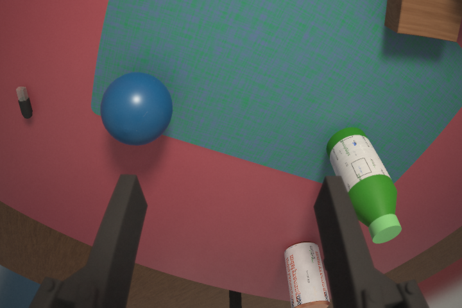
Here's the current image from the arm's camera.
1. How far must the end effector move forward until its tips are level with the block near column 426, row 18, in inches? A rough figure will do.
5
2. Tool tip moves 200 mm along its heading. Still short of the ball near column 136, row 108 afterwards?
no
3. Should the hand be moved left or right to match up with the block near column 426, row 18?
right
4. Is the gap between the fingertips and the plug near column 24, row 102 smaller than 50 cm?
yes
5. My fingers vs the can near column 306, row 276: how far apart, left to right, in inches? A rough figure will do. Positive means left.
-5
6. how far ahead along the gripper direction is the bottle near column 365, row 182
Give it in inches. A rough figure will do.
3
